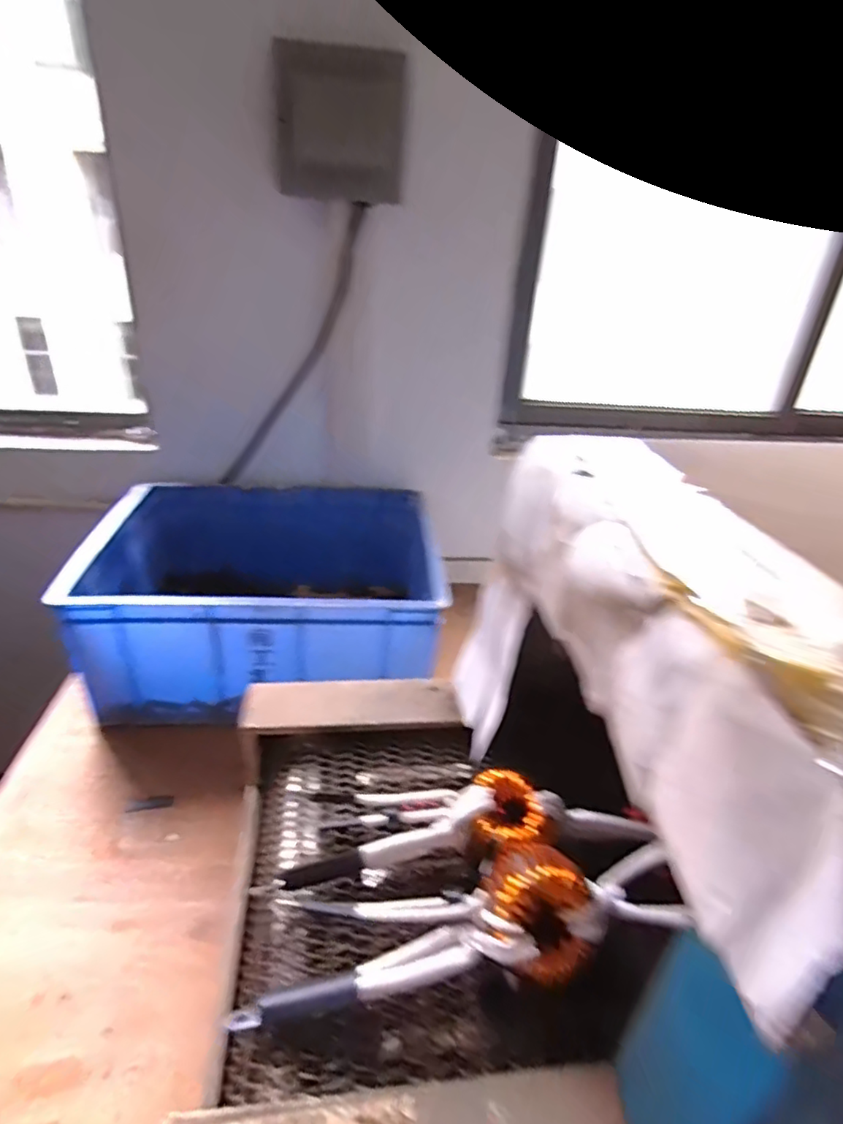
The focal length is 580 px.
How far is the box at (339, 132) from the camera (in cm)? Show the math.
Opposite edges: (336, 44), (336, 200)
True size ≈ 23.0 cm
Size in the image = 200 − 44 = 156 px
Depth = focal length × true size / size in the image = 580 × 23.0 / 156 = 85.5 cm
